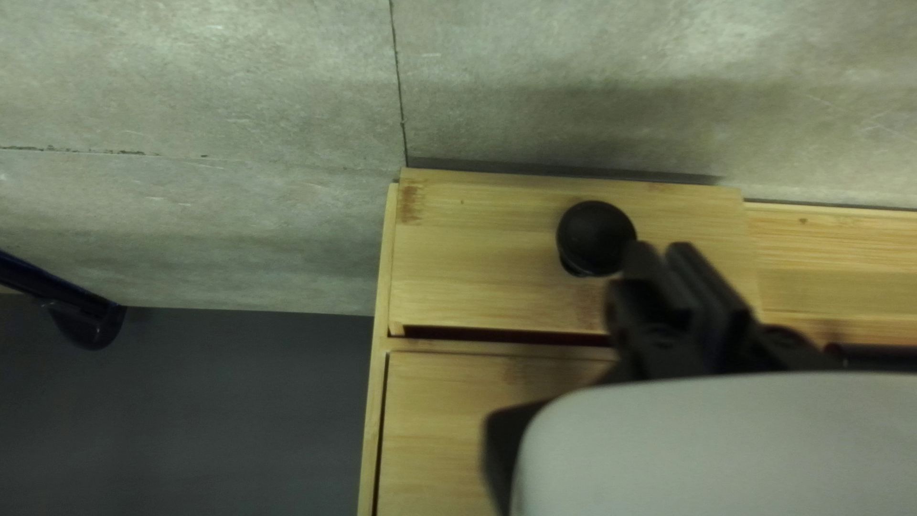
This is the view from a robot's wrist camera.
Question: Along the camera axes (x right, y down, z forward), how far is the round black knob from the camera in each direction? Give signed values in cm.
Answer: (5.5, -0.9, 20.2)

